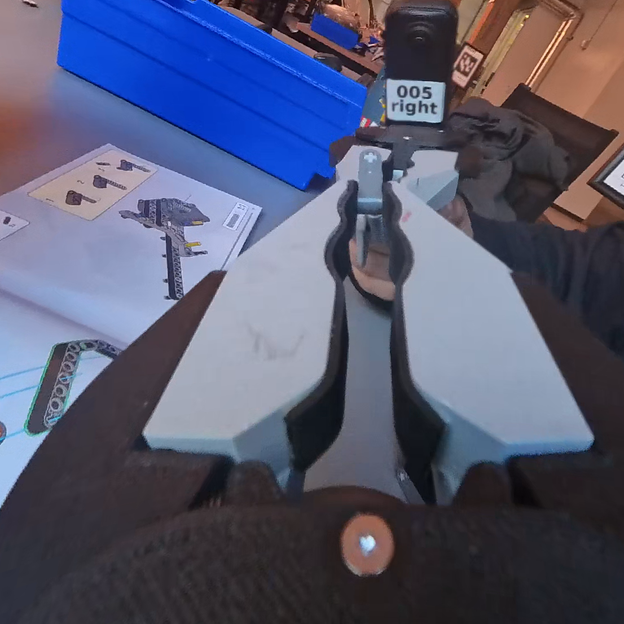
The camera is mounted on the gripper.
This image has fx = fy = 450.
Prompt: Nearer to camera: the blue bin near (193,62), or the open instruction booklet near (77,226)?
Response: The open instruction booklet

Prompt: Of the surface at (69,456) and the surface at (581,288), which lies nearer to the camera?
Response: The surface at (69,456)

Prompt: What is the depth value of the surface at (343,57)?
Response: Approximately 241.5 centimetres

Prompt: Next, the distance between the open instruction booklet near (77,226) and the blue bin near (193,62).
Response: Approximately 22.2 centimetres

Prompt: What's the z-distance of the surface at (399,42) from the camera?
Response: Approximately 25.5 centimetres

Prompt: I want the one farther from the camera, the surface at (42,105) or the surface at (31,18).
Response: The surface at (31,18)

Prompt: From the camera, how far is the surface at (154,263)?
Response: Approximately 27.6 centimetres

